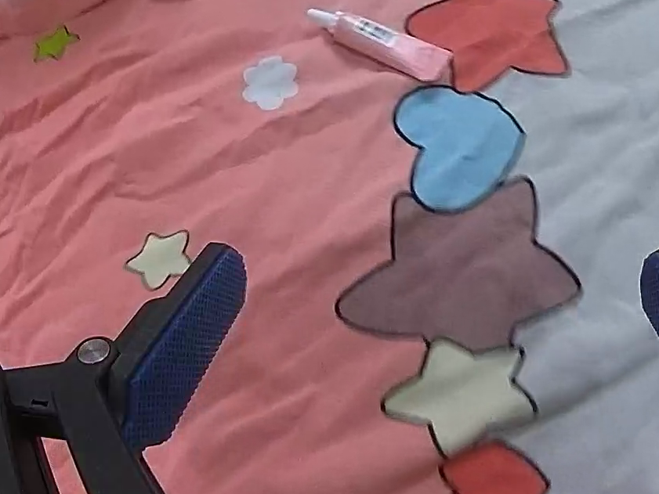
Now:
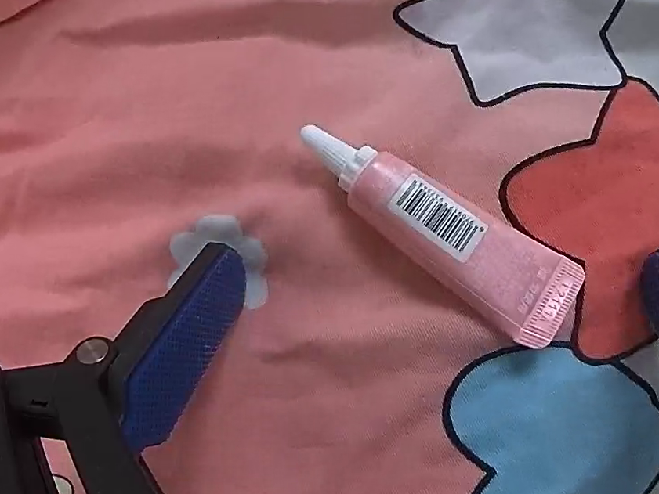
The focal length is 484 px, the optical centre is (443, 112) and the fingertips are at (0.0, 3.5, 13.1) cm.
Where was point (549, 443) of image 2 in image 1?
[451, 130]
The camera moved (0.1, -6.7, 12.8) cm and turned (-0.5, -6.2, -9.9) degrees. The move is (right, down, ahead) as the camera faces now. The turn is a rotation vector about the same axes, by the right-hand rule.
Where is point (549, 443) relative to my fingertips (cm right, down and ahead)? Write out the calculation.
Match in image 1: (451, 130)
Lens distortion: too large to triangulate
Estimated depth ≈ 8.9 cm
Right of the camera ≈ 2.4 cm
Down from the camera ≈ 7.6 cm
From the fingertips = (right, down, depth) − fingertips = (2.4, 7.6, 8.9) − (0.0, 3.5, 13.1) = (2.4, 4.1, -4.2) cm
Would closing now pinch that exact spot? no
